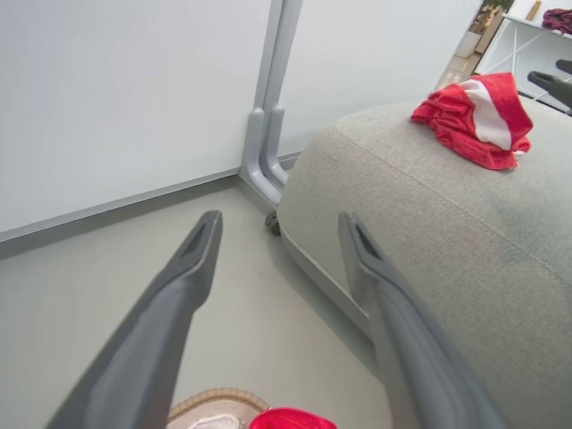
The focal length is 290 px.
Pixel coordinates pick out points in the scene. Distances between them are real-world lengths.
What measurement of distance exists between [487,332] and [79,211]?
65.7cm

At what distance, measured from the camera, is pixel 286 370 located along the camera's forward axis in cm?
48.3

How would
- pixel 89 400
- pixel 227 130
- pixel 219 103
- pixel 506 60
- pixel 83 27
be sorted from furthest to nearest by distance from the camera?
pixel 506 60, pixel 227 130, pixel 219 103, pixel 83 27, pixel 89 400

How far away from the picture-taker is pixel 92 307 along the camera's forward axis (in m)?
0.467

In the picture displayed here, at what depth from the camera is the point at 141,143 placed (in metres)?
0.518

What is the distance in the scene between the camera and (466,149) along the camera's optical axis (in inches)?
15.73

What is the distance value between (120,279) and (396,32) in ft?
3.196

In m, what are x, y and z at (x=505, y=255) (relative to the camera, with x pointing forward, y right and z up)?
(0.332, 0.248, -0.047)

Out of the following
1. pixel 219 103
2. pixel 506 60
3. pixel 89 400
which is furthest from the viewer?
pixel 506 60

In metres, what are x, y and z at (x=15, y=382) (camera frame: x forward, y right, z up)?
(0.364, -0.367, -0.230)

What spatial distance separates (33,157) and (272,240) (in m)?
0.474

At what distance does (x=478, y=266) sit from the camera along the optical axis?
0.343 m

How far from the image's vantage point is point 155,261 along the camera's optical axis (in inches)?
22.05

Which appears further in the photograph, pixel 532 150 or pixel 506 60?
pixel 506 60

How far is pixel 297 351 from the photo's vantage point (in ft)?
1.678

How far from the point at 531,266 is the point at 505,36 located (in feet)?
14.266

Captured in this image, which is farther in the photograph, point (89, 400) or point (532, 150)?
point (532, 150)

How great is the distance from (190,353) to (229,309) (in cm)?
10.0

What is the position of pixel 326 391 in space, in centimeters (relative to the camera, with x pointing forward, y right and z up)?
(47.8, 6.7, -28.8)

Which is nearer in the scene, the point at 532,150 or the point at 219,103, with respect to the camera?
the point at 532,150

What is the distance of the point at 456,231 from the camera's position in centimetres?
35.6

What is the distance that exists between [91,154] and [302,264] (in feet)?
1.377

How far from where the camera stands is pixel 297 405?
0.450m
